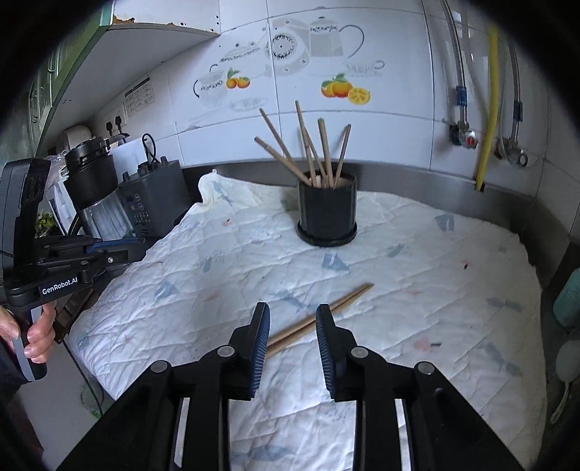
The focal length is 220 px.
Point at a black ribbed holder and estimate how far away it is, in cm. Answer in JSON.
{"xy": [327, 223], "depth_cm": 36.8}
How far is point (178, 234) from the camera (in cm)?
47.9
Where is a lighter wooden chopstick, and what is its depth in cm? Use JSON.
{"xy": [303, 177], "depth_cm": 32.8}
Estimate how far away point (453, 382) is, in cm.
16.4
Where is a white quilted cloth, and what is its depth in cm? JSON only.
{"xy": [454, 298], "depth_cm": 25.7}
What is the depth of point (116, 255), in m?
0.154
